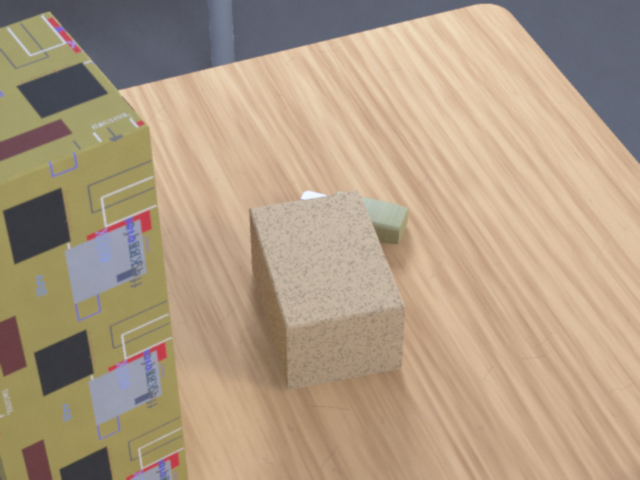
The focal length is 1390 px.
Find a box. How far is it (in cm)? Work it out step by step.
Location: (326, 289)
Edges: (311, 198), (345, 378)
Size in the image = sqrt((345 - 311)^2 + (378 - 198)^2) = 183 px
Real size: about 8.3 cm
Distance = focal length * real size / size in the image = 1390 * 8.3 / 183 = 63.0 cm
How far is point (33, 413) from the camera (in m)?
0.475
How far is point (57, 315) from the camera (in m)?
0.452
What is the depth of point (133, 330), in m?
0.478
